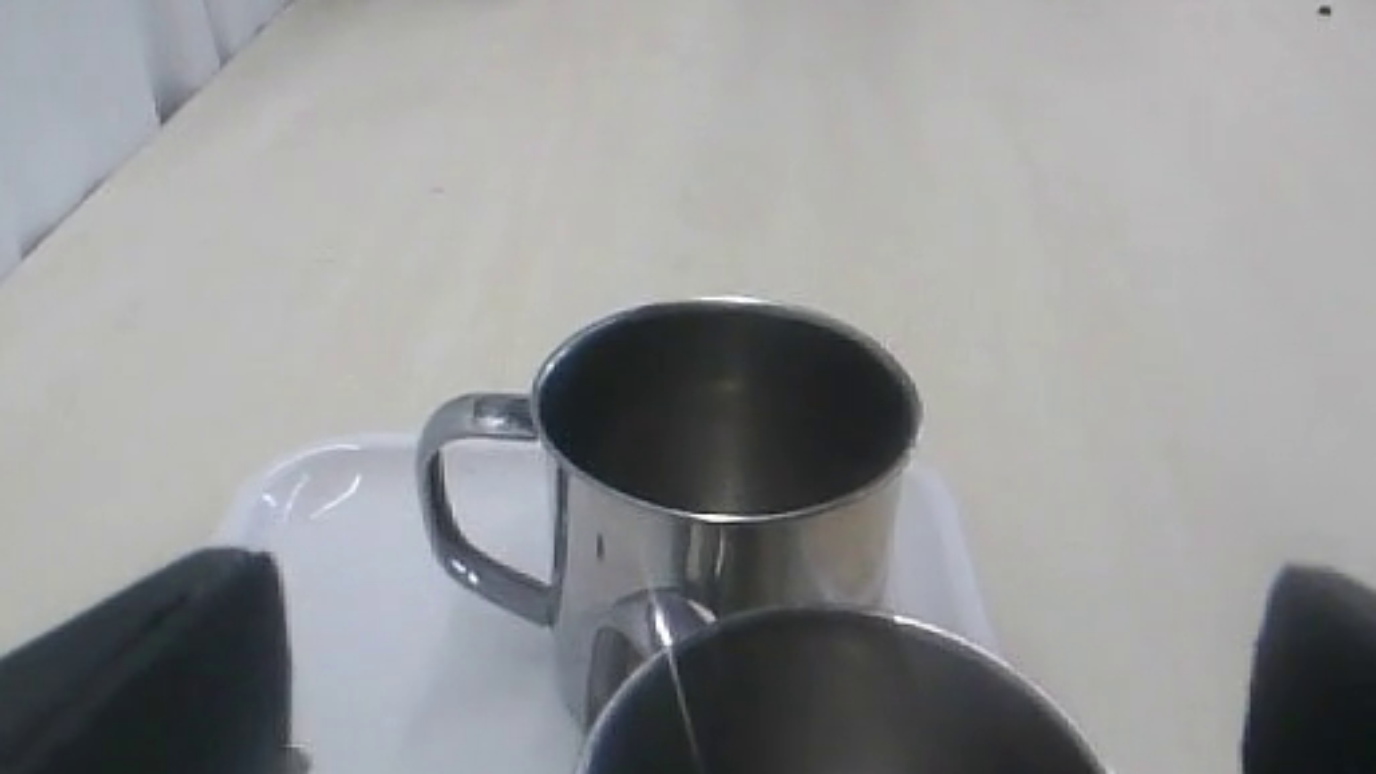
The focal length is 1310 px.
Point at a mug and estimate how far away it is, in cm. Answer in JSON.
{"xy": [729, 437], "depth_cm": 30.3}
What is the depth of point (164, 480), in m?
0.375
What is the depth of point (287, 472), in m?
0.365
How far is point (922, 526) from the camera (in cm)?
36.1
